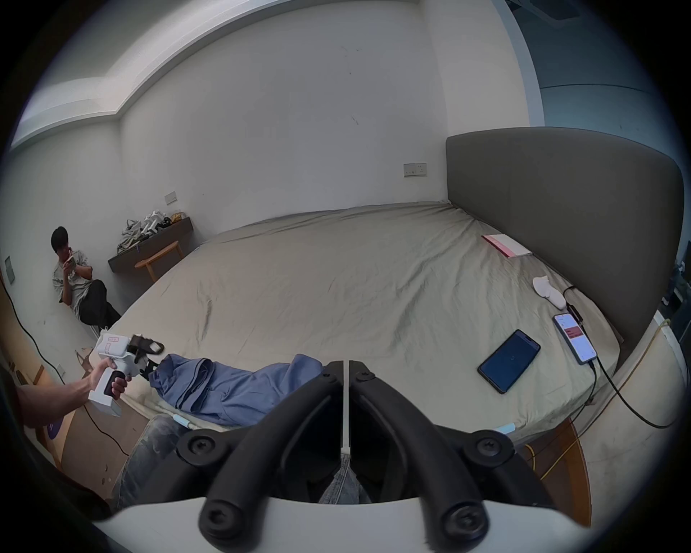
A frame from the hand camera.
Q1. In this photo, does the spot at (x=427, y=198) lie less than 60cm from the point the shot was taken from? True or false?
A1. false

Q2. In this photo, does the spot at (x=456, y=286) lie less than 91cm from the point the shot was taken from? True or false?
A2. true

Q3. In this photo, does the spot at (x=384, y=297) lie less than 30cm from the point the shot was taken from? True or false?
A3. false

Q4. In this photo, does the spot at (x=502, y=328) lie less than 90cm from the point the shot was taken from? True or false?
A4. true

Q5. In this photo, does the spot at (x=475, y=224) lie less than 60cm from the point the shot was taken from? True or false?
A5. false

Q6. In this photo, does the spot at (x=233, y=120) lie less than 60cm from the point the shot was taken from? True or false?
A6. false

